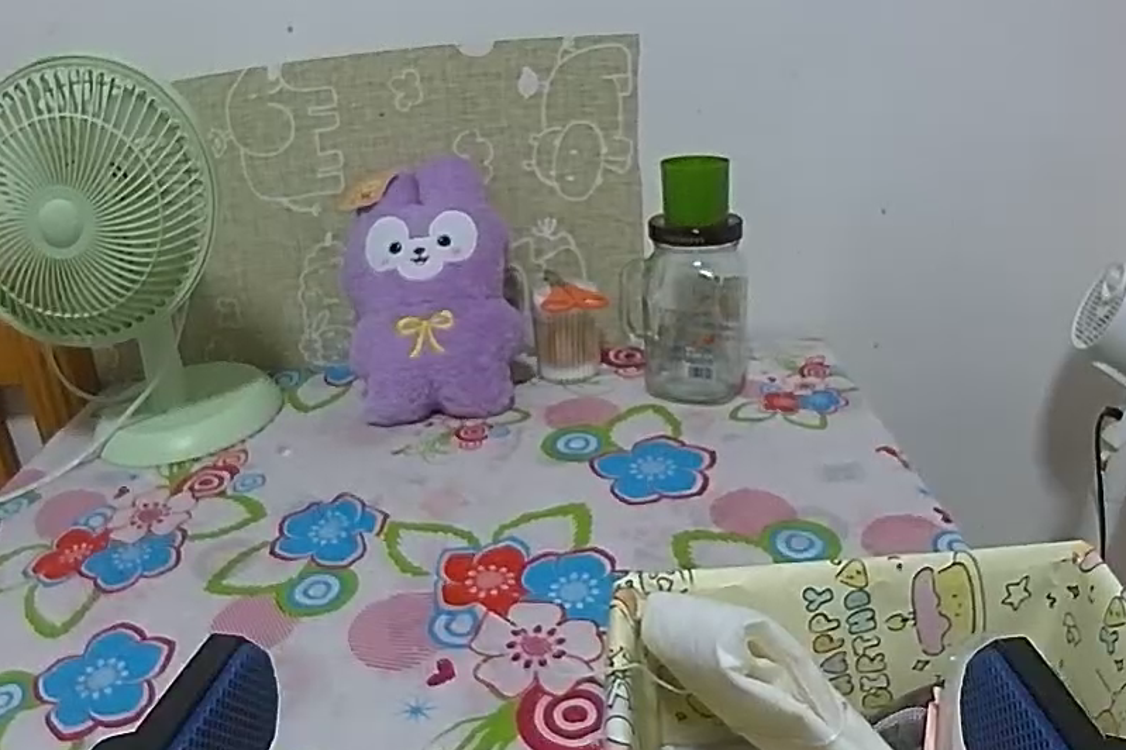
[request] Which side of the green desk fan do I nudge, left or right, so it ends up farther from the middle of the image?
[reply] Right
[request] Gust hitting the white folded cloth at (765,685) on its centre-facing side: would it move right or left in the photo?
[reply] Right
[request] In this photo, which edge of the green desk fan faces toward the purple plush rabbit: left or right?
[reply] Right
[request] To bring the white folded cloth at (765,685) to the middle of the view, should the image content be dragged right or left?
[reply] Left
